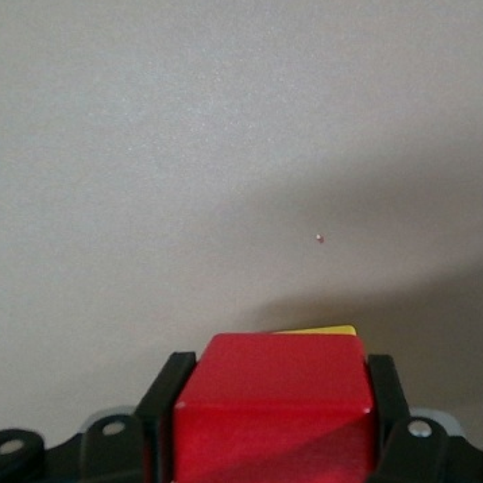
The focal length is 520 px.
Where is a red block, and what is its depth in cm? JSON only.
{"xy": [271, 408], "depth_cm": 12.2}
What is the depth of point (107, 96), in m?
0.232
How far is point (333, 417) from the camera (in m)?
0.121
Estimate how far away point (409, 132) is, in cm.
23.0
